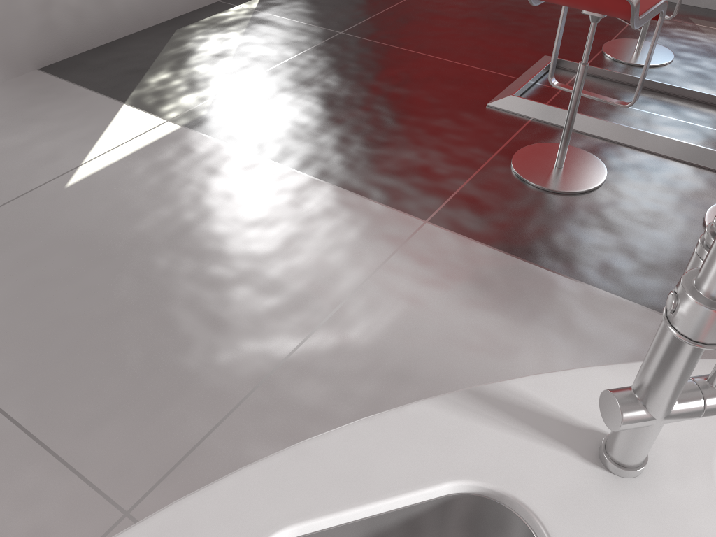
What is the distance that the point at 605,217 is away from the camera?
8.25ft

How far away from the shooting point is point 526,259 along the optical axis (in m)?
2.31

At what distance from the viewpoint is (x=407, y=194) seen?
8.65ft

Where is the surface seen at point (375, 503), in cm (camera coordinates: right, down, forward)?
(2, 24, 64)

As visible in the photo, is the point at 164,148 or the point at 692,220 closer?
the point at 692,220

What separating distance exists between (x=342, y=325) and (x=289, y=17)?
9.73ft

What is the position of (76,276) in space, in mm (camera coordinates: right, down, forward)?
(-1015, 29, 2235)

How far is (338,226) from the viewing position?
8.08ft

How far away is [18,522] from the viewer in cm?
154

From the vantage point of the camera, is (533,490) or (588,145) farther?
(588,145)

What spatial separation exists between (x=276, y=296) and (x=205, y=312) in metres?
0.25

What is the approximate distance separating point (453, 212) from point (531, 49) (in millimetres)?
1866

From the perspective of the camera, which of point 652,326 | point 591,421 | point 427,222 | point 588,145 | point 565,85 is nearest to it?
point 591,421

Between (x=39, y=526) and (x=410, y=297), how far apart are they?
1.27 metres

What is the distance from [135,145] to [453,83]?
174 centimetres

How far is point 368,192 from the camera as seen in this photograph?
2.65 meters

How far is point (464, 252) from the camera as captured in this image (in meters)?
2.35

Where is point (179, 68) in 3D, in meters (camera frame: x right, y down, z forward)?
(-1.05, -1.17, 3.63)

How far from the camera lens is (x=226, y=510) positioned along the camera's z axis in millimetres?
637

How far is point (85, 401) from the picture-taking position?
5.96 ft

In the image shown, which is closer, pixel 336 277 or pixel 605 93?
pixel 336 277

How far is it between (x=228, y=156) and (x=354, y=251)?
91cm

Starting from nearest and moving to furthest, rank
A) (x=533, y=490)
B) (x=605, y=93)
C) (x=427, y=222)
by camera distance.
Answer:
1. (x=533, y=490)
2. (x=427, y=222)
3. (x=605, y=93)
